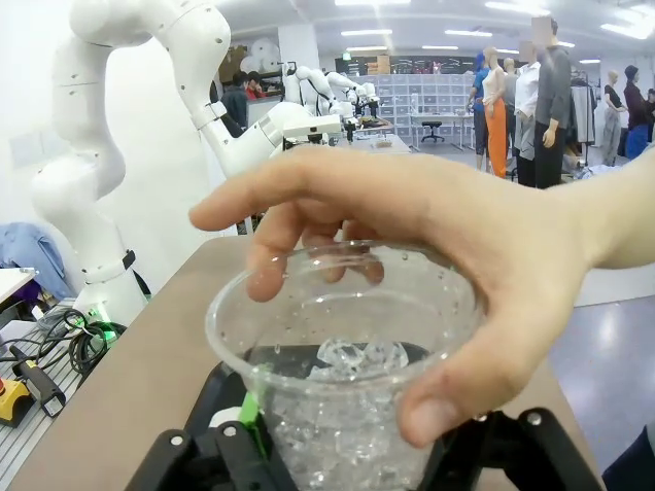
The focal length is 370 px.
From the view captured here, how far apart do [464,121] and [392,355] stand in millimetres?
5975

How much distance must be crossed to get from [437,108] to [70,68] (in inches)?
219.09

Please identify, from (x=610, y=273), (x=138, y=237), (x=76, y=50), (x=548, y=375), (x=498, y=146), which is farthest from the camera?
(x=498, y=146)

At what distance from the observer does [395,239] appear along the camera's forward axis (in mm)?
139

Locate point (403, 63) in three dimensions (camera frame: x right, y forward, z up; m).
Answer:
(1.135, 5.012, 2.749)

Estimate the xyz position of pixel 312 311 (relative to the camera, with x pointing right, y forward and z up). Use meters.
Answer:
(-0.006, 0.151, -0.027)

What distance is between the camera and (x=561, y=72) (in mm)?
2176

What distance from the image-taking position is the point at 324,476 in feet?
0.324

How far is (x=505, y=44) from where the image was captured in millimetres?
4770

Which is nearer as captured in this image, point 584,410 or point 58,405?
point 58,405

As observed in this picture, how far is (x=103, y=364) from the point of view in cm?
43.4

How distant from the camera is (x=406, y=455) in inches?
3.92

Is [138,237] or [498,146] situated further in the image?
[498,146]

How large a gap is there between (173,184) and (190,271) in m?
1.095

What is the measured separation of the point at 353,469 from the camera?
0.098 m

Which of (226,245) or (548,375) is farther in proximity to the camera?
(226,245)

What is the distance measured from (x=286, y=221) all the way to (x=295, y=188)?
0.081ft

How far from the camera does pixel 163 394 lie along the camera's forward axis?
38.4 cm

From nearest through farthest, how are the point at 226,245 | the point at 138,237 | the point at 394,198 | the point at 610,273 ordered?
the point at 394,198 → the point at 226,245 → the point at 138,237 → the point at 610,273

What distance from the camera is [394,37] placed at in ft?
15.846

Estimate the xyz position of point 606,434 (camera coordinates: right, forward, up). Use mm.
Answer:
(1141, 1048, -761)

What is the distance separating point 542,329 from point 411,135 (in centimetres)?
579.6

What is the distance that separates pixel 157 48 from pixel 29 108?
37.18 inches
